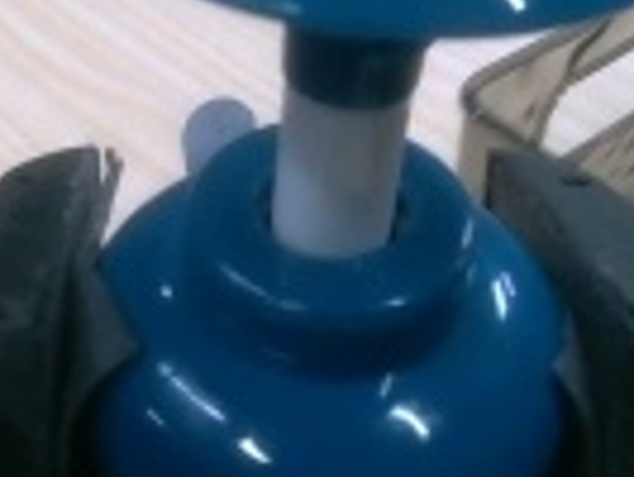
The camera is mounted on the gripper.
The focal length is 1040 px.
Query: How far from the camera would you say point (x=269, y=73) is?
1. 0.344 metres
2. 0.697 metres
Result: 1.
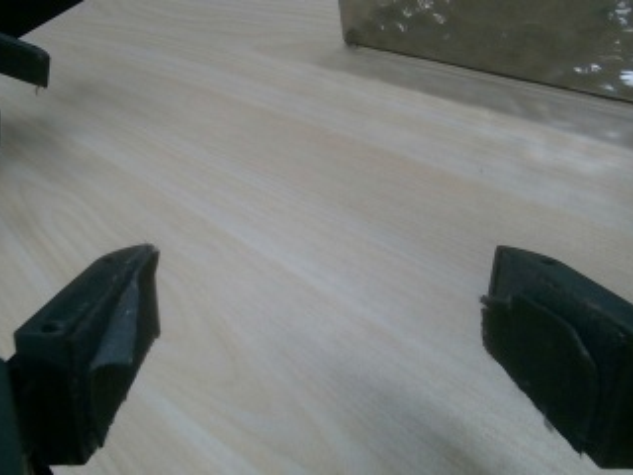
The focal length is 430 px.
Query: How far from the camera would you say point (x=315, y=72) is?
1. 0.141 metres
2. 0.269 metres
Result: 2.
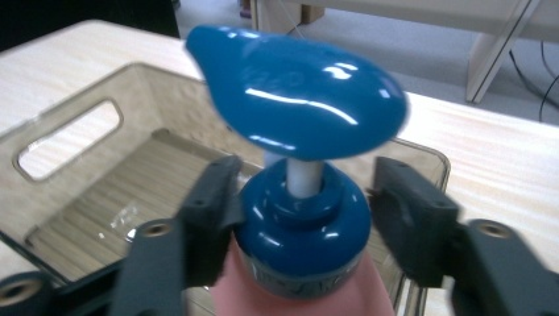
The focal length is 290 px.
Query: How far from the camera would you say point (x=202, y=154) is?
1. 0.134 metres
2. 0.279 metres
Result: 2.
